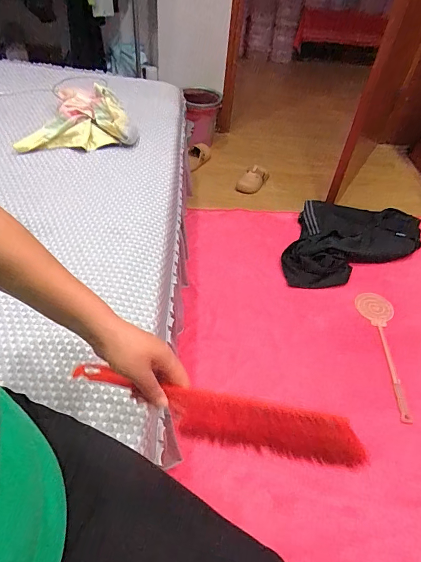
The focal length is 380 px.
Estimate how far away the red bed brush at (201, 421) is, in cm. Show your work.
Edge pixels: (73, 377), (360, 440)
True span parallel to the image plane: about 35.1 cm
Span in the image = sqrt((360 - 73)^2 + (440 - 377)^2) = 294 px
Distance = focal length * true span / span in the image = 380 * 35.1 / 294 = 45.4 cm
